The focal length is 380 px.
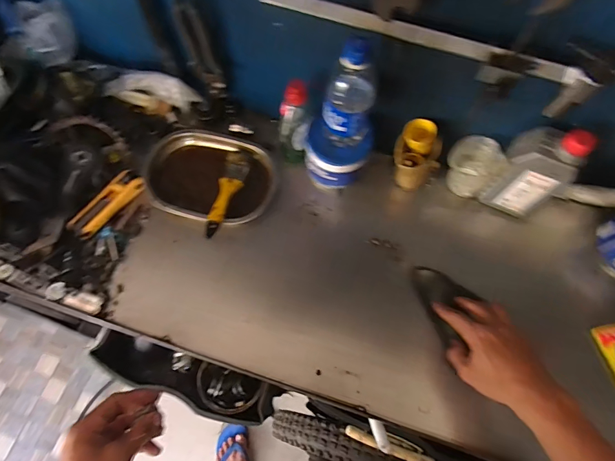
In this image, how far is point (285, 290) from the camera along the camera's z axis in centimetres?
57.6

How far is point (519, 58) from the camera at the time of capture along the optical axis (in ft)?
1.37

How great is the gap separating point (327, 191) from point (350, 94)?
196mm

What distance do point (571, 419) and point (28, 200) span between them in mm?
730

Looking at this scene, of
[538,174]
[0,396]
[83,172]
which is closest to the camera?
[538,174]

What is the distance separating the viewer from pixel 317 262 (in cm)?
59.5

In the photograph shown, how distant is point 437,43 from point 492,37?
5.7cm

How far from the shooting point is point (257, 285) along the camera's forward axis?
0.58 meters

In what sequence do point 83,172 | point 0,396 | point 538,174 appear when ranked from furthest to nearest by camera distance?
1. point 0,396
2. point 83,172
3. point 538,174

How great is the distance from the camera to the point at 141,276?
0.60 m

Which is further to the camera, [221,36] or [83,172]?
[83,172]

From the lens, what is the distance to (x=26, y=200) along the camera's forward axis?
560 millimetres

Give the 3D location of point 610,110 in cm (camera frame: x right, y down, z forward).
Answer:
(36.5, -14.5, 46.2)

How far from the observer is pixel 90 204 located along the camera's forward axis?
2.020 ft

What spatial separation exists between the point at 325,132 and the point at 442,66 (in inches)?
7.23

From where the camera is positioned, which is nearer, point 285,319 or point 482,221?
point 285,319

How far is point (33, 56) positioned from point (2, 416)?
1.24 m

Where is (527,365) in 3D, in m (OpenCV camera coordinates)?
(0.240, 0.148, 0.417)

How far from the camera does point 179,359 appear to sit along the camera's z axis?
0.59m

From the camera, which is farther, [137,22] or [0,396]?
[0,396]

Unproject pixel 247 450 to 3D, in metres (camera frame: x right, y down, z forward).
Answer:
(-0.193, 0.711, 1.238)

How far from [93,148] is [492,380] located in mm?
669

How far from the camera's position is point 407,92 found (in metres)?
0.55
